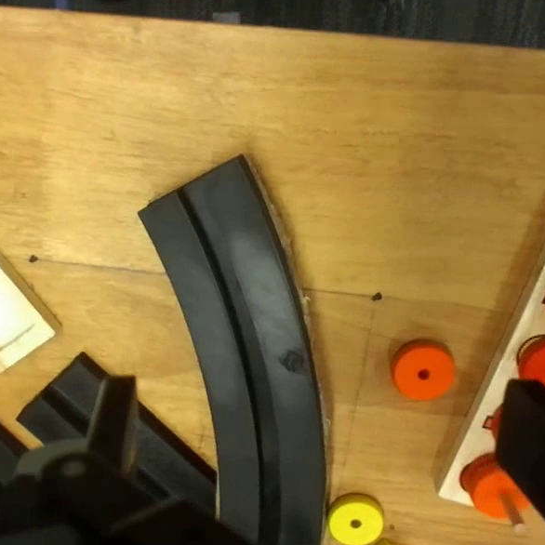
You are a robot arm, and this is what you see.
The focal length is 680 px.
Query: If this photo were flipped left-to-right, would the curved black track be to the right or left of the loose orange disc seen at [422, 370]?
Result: right
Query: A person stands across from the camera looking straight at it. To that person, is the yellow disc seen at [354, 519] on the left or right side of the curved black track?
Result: left
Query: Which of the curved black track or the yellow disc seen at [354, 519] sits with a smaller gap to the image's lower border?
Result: the yellow disc
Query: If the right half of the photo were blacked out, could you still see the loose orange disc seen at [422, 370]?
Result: no
